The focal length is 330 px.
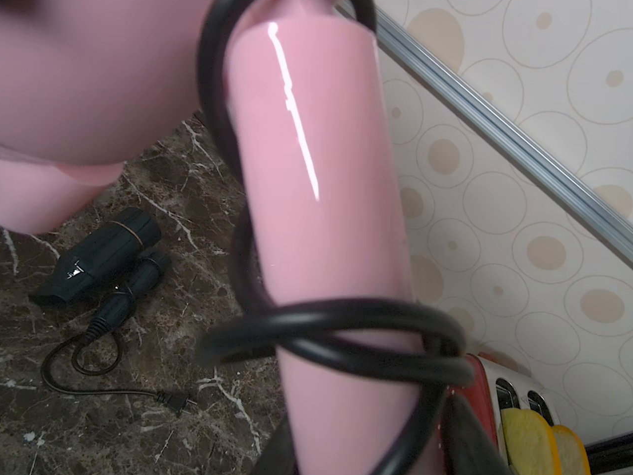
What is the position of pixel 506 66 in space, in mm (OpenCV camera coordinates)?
(269, -227, 425)

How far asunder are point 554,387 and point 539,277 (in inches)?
8.44

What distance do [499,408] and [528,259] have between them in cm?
22.5

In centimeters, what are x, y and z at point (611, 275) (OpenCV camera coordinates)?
(44.3, 5.4, 43.0)

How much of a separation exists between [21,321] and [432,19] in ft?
2.215

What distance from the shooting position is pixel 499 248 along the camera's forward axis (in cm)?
53.3

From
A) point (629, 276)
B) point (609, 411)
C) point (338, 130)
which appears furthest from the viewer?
point (609, 411)

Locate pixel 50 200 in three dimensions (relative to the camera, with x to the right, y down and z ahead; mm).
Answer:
(-75, -10, 113)

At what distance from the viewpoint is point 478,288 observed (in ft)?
1.930

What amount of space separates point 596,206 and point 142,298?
669 millimetres

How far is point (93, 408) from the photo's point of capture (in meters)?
0.472

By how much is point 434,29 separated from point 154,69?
514mm

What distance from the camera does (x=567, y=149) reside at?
1.346ft

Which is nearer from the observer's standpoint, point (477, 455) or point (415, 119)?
point (477, 455)

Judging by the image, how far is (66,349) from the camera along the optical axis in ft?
1.640

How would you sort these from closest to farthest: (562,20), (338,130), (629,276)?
1. (338,130)
2. (562,20)
3. (629,276)

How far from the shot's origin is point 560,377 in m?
0.542

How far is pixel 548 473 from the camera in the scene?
1.178 feet

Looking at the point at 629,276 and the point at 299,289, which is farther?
the point at 629,276

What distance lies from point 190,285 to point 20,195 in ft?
1.682

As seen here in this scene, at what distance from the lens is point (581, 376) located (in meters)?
0.517

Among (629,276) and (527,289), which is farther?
(527,289)

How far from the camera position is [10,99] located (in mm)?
83
